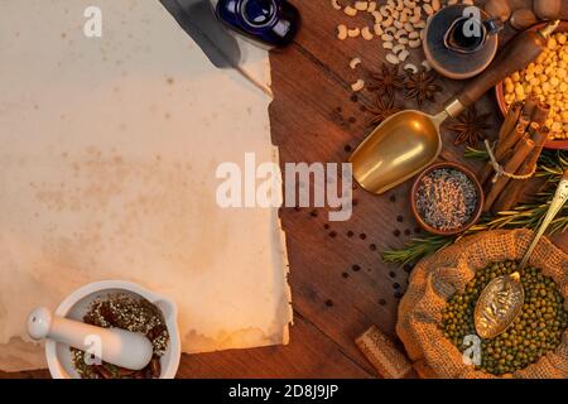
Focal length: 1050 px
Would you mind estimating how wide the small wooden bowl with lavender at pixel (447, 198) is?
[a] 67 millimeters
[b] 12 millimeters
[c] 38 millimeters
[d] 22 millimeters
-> [a] 67 millimeters
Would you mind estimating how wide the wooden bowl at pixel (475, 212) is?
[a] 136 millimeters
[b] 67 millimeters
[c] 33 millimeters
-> [b] 67 millimeters
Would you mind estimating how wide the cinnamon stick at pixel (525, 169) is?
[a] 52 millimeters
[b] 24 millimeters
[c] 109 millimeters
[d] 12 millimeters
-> [d] 12 millimeters
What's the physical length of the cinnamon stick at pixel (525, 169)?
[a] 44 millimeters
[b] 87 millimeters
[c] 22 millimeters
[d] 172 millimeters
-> [b] 87 millimeters
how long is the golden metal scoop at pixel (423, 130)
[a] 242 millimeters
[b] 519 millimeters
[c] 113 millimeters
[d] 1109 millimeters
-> [a] 242 millimeters
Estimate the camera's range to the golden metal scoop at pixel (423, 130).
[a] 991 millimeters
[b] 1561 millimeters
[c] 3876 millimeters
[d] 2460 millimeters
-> [a] 991 millimeters
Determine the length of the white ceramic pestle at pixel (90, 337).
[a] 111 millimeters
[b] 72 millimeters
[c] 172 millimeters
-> [a] 111 millimeters
